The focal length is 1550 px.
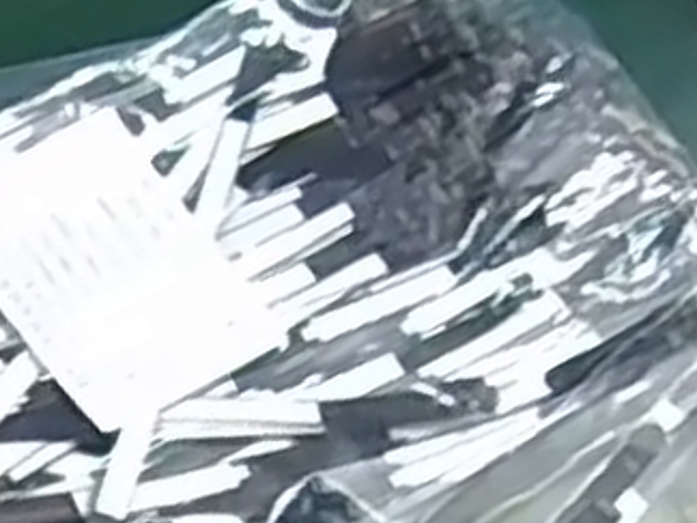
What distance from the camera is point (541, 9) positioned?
384 mm

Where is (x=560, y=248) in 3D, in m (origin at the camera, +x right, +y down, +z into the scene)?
(0.047, -0.003, 0.354)

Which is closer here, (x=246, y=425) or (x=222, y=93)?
(x=246, y=425)

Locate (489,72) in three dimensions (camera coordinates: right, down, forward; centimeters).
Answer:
(3.3, -4.4, 37.5)

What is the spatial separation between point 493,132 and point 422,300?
4.4 cm

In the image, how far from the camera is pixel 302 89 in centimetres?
37.2

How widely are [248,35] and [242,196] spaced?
40 mm

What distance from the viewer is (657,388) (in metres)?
0.350

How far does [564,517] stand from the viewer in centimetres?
33.8

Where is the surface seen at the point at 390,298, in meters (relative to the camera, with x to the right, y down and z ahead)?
(0.009, 0.008, 0.349)

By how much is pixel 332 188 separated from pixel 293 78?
32mm

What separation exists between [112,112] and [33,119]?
18 millimetres

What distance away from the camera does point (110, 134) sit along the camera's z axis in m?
0.352

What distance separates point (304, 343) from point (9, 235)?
69 millimetres

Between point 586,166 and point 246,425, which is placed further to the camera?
point 586,166

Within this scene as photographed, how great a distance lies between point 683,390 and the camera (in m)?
0.355

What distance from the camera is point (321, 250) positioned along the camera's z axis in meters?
0.351

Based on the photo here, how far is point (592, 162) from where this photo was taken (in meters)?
0.360

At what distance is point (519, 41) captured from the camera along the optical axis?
37.8cm

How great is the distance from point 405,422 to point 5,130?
111 mm
